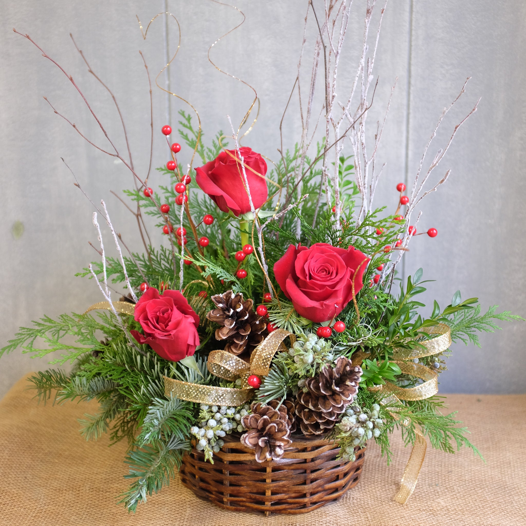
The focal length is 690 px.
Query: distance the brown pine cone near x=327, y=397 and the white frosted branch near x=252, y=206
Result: 19.9 cm
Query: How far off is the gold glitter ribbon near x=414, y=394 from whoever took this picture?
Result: 72.8 cm
